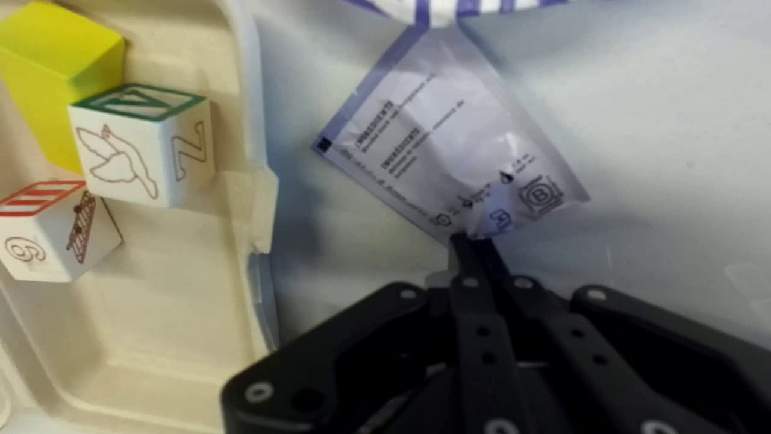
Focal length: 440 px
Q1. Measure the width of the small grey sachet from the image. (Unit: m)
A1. The width across the small grey sachet works out to 0.078 metres.

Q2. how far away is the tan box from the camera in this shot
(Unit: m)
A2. The z-distance from the camera to the tan box is 0.222 metres.

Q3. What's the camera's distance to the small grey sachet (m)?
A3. The camera is separated from the small grey sachet by 0.148 metres.

